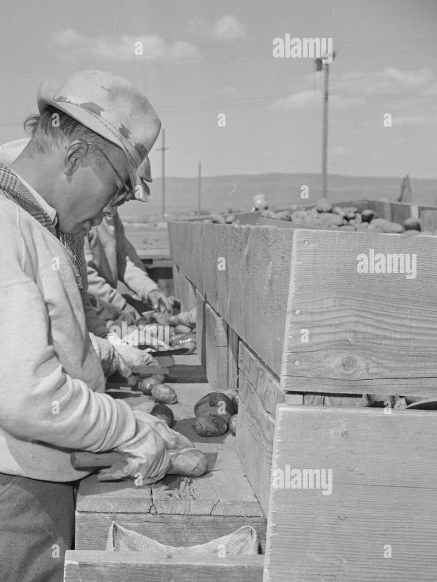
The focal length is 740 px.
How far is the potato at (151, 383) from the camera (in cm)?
323.2
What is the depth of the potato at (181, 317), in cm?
537.5
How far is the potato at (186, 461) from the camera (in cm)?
215.8
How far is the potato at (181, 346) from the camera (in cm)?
463.7
